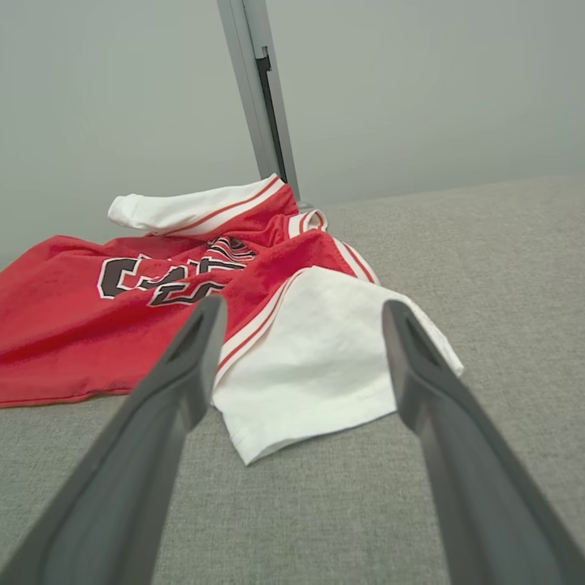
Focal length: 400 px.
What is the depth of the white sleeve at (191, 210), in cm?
35.3
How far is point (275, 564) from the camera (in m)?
0.167
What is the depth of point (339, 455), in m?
0.197
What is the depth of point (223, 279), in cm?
29.0
